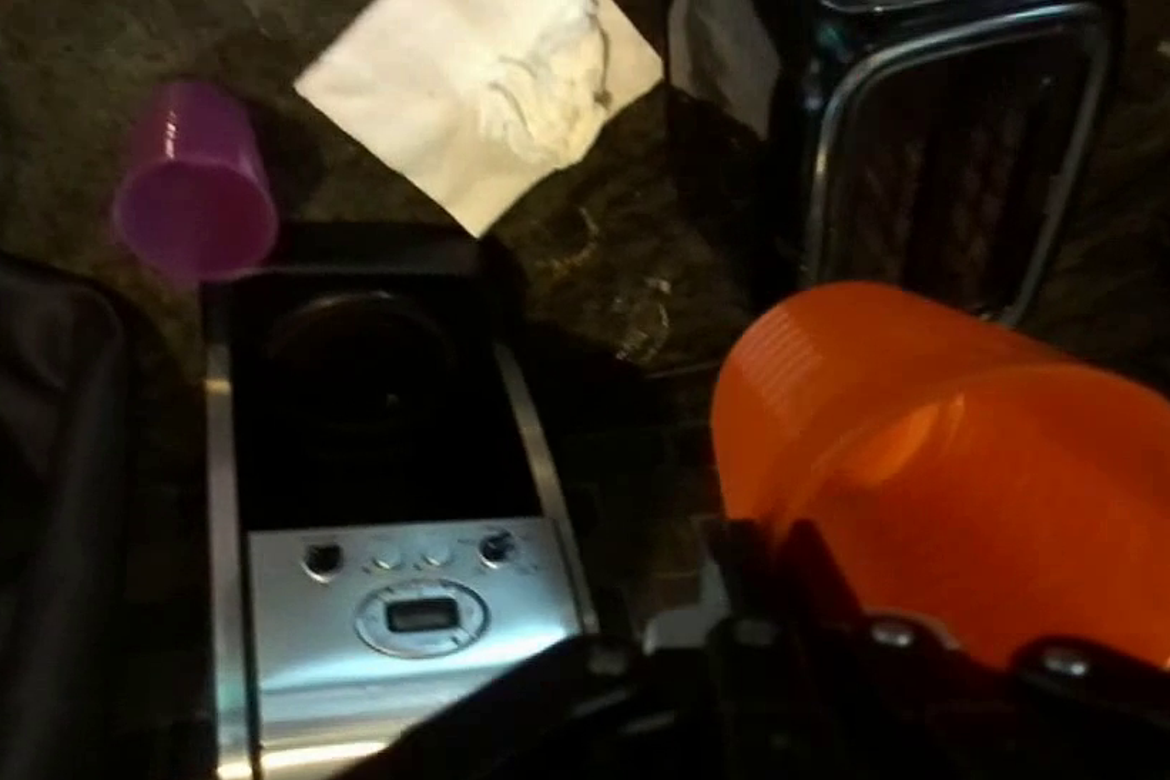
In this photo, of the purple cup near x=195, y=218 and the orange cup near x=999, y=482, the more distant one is the purple cup.
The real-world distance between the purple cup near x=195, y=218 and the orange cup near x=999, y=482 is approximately 43.5 cm.
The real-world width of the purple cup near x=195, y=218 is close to 7.4 cm.
